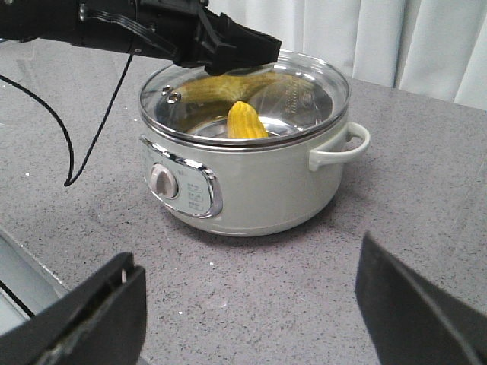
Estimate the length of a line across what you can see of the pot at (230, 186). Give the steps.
Real span ~ 23.5 cm
Opposite edges: (143, 160), (366, 130)
Apparent span = sqrt((366 - 143)**2 + (160 - 130)**2) = 225 px
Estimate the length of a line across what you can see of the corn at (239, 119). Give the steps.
Real span ~ 4.2 cm
Opposite edges: (227, 119), (259, 119)
Apparent span = 259 - 227 = 32 px
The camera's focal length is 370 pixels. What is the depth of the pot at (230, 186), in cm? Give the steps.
Distance = focal length * real span / apparent span = 370 * 23.5 / 225 = 38.6 cm
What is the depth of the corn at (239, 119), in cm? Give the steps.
Distance = focal length * real span / apparent span = 370 * 4.2 / 32 = 48.6 cm
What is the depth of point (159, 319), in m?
0.359
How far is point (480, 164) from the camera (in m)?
0.530
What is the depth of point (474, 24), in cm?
59.7
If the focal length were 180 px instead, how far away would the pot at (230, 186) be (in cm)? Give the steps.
Distance = focal length * real span / apparent span = 180 * 23.5 / 225 = 18.8 cm
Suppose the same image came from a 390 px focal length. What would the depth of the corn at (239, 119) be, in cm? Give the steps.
Distance = focal length * real span / apparent span = 390 * 4.2 / 32 = 51.2 cm
